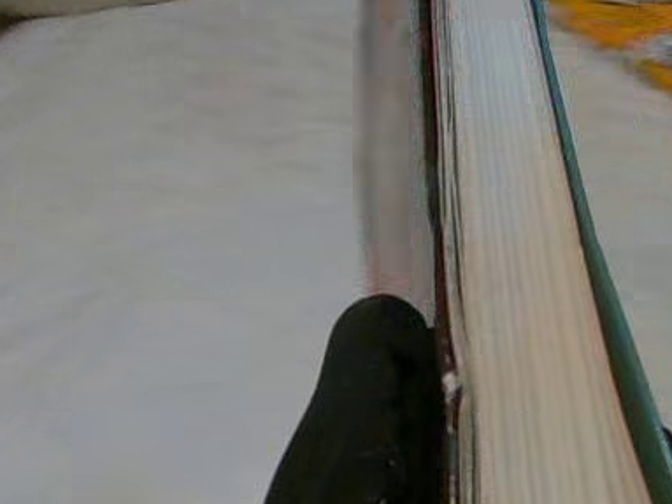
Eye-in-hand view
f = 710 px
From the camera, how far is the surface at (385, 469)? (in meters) 0.063 m
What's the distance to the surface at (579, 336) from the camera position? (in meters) 0.070 m
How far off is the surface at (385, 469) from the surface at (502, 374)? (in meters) 0.015 m
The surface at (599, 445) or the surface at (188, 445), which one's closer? the surface at (599, 445)
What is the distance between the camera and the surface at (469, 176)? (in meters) 0.083 m
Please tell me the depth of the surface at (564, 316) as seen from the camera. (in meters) 0.071 m
